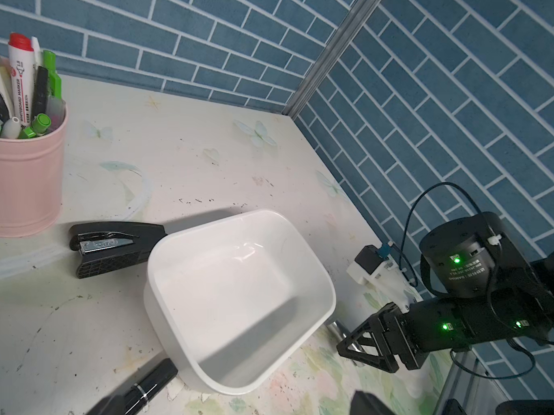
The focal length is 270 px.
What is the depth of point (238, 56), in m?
0.597
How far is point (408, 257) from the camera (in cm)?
69.5
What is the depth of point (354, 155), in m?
0.743
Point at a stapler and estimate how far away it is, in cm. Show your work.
Pixel: (114, 245)
Edge pixels: (113, 221), (124, 267)
Apparent span = √((124 − 113)² + (267 − 221)²) = 47 px
Actual span ≈ 4.9 cm
Depth = focal length × actual span ÷ apparent span = 270 × 4.9 ÷ 47 = 28.1 cm
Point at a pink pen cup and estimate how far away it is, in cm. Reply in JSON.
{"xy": [0, 175], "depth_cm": 21.1}
